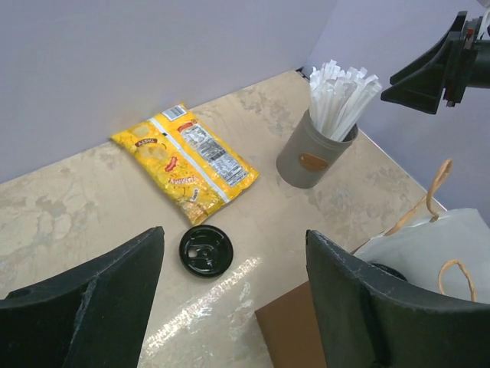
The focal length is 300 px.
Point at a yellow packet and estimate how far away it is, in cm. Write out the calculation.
Position in the image: (191, 164)
Opposite edges: (151, 119), (228, 201)
Size in the image = √((228 − 151)² + (201 − 119)²) = 112 px
Actual size ≈ 22.1 cm
Depth = focal length × actual size ÷ size in the image = 300 × 22.1 ÷ 112 = 59.2 cm
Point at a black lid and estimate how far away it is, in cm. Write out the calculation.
Position in the image: (204, 249)
Opposite edges: (187, 232), (225, 270)
Size in the image = √((225 − 187)² + (270 − 232)²) = 54 px
Actual size ≈ 8.8 cm
Depth = focal length × actual size ÷ size in the image = 300 × 8.8 ÷ 54 = 48.9 cm
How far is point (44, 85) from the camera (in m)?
0.402
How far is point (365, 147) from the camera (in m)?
0.782
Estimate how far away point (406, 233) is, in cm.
35.1
